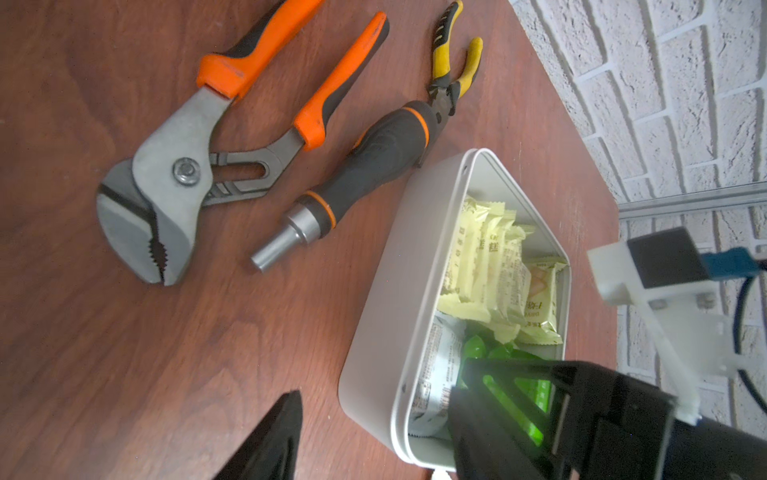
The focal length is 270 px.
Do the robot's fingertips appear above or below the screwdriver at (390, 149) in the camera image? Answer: below
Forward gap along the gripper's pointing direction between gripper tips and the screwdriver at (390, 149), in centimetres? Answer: 10.9cm
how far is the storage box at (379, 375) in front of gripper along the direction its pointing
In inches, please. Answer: 1.5in
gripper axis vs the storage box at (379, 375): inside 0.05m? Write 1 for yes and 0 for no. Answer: 1
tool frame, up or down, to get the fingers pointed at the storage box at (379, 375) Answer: down
